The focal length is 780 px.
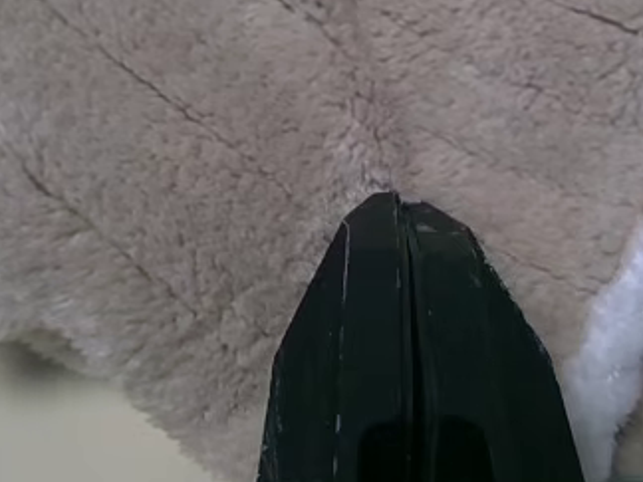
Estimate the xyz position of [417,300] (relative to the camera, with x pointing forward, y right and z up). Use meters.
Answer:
(0.097, 0.012, -0.007)

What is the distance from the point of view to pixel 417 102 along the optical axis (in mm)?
132

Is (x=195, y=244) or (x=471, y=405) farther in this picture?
(x=195, y=244)

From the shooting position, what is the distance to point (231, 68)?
131mm

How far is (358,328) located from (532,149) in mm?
52

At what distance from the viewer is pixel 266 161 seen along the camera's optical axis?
0.13 meters

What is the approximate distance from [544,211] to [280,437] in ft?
0.20

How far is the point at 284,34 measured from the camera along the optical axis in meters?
0.13

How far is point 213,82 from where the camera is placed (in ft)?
0.43

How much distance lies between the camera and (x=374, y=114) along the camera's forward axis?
13.0cm

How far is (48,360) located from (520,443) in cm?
9.9

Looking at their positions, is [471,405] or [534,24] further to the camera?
[534,24]

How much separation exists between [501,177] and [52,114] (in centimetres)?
7.3

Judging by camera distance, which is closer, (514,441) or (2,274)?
(514,441)

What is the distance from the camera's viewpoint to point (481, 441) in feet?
0.26

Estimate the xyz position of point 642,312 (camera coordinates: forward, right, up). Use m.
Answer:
(0.115, 0.047, -0.010)

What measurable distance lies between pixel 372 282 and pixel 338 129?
0.124 ft

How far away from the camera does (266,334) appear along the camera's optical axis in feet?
0.40

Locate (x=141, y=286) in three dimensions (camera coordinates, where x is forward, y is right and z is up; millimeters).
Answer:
(119, -27, -7)

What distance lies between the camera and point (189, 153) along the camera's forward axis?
0.13 metres
